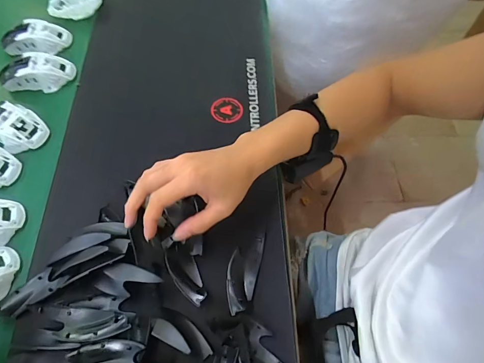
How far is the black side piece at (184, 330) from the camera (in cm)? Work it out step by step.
Opposite edges: (156, 318), (213, 352)
Actual size: about 6.9 cm
Apparent size = sqrt((213 - 156)^2 + (352 - 318)^2) = 66 px
Focal length: about 320 px
Depth = focal length * actual size / apparent size = 320 * 6.9 / 66 = 33.5 cm
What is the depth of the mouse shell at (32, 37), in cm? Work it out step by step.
Opposite edges: (1, 39), (73, 38)
Actual size: about 12.3 cm
Apparent size = sqrt((73 - 1)^2 + (39 - 38)^2) = 72 px
Depth = focal length * actual size / apparent size = 320 * 12.3 / 72 = 54.7 cm
